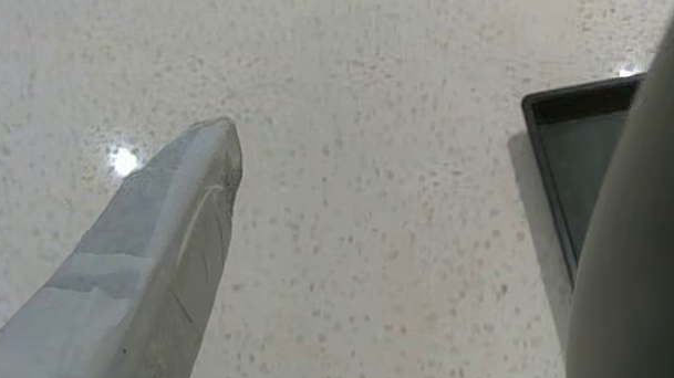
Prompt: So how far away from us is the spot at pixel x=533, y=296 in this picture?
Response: Roughly 27.2 cm from the viewpoint.

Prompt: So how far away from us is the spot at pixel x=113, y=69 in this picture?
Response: Roughly 39.5 cm from the viewpoint.

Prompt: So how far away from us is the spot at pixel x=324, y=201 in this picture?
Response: Roughly 31.9 cm from the viewpoint.

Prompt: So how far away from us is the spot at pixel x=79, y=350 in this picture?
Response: Roughly 9.5 cm from the viewpoint.

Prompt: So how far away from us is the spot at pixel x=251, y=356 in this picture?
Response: Roughly 28.7 cm from the viewpoint.

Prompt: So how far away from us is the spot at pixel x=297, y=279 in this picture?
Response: Roughly 30.1 cm from the viewpoint.

